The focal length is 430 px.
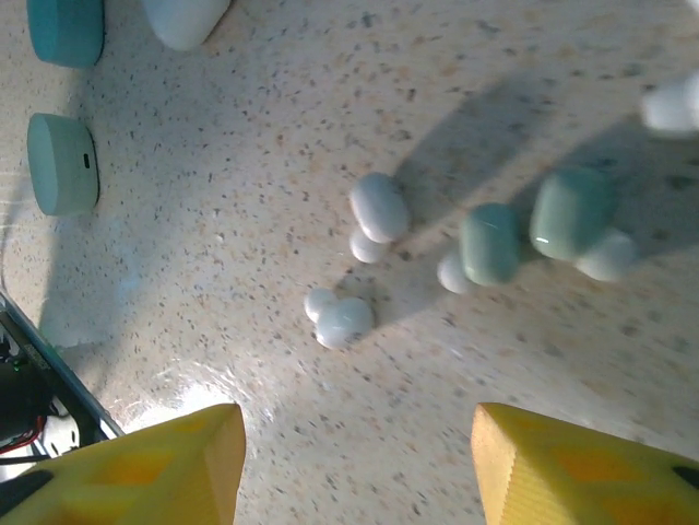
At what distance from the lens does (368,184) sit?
12.6 cm

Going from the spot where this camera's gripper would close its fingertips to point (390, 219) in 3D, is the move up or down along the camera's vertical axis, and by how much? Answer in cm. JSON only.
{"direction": "up", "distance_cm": 4.8}

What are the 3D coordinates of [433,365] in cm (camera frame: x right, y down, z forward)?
(2.6, 3.1, 13.4)

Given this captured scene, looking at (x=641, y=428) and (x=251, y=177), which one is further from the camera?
(x=251, y=177)

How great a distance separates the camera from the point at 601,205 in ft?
0.31

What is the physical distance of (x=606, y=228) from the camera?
96 mm

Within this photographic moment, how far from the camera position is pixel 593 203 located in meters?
0.09

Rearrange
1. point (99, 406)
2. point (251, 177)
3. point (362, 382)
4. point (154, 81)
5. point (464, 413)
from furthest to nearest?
1. point (99, 406)
2. point (154, 81)
3. point (251, 177)
4. point (362, 382)
5. point (464, 413)

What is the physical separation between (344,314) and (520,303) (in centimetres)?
5.3

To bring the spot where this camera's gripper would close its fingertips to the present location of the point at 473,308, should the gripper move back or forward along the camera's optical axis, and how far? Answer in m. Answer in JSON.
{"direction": "forward", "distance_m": 0.030}

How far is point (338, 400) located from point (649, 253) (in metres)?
0.11

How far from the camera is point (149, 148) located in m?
0.22

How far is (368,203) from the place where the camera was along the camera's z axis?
0.410 ft

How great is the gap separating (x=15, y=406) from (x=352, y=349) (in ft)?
1.06

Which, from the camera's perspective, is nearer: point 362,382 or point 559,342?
point 559,342

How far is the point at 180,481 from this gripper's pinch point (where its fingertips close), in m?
0.04

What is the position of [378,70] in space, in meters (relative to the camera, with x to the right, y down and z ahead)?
(0.009, -0.061, 0.133)

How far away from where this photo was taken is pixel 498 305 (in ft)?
0.39

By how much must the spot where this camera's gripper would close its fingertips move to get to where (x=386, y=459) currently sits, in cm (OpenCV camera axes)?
(1.1, 3.3, 5.7)

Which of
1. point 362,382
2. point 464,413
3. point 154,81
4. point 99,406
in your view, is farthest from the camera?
point 99,406

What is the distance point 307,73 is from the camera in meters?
0.15

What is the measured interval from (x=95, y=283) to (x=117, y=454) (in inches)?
9.78

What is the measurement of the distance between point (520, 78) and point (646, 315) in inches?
2.56

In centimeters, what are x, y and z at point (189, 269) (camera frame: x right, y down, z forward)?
(-7.9, 0.1, 21.0)

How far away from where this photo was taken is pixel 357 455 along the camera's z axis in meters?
0.16

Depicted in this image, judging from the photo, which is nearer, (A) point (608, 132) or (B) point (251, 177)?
(A) point (608, 132)

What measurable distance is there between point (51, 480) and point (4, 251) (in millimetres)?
438
